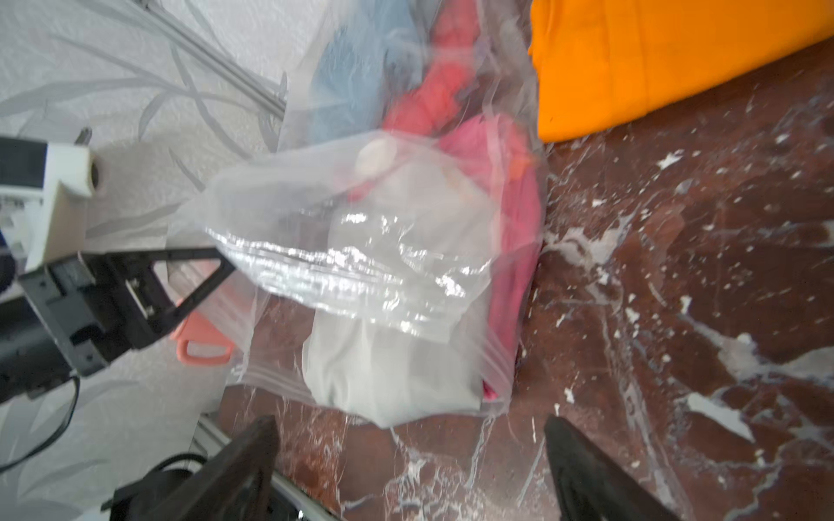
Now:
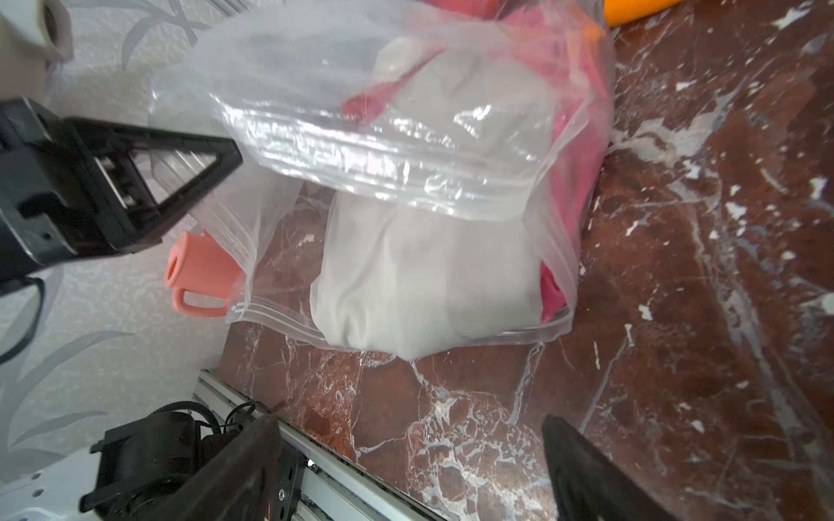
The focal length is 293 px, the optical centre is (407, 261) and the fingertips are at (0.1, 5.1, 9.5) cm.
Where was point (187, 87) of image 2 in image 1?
[198, 220]
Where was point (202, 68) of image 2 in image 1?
[214, 211]
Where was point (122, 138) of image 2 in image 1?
[146, 260]
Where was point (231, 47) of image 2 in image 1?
[234, 197]
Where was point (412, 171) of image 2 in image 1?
[371, 298]
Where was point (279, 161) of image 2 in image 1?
[269, 283]
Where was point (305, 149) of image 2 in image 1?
[290, 278]
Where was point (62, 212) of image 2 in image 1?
[101, 335]
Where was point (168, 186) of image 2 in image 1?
[181, 290]
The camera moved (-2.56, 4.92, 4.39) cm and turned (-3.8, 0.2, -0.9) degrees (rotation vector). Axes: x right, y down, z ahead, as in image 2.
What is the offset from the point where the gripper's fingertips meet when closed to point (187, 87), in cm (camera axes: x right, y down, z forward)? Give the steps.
Same point in image 1: (198, 220)
Lens distortion: small
Corrected for the turn = (198, 220) rotated by (3.8, -0.2, 0.9) degrees = (195, 196)
Shift in y = 196 - 87 = 109 px
Pixels from centre = 196 - 261 = -65 px
Depth = (focal length * move down - pixels from centre * move ahead) / shift = (293 * 4.92 - (-65) * 4.39) / 109 = (1441.56 - (-285.35)) / 109 = 1726.91 / 109 = 15.8 cm
Right of the camera ~ -11.8 cm
Down from the camera ~ -8.8 cm
From the fingertips = (right, down, depth) - fingertips = (-11.8, -8.8, 15.8) - (0.1, 5.1, 9.5) = (-11.9, -13.9, 6.3) cm
If I closed now, would that point be between the fingertips? no
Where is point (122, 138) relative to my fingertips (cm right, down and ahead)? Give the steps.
Same point in image 1: (146, 260)
Lens distortion: small
Corrected for the turn = (146, 260) rotated by (3.8, -0.2, 0.9) degrees = (144, 236)
Shift in y = 236 - 138 = 98 px
Pixels from centre = 236 - 261 = -25 px
Depth = (focal length * move down - pixels from centre * move ahead) / shift = (293 * 4.92 - (-25) * 4.39) / 98 = (1441.56 - (-109.75)) / 98 = 1551.31 / 98 = 15.8 cm
Right of the camera ~ -15.4 cm
Down from the camera ~ -6.2 cm
From the fingertips = (right, down, depth) - fingertips = (-15.4, -6.2, 15.8) - (0.1, 5.1, 9.5) = (-15.5, -11.3, 6.3) cm
If I closed now, would that point be between the fingertips? no
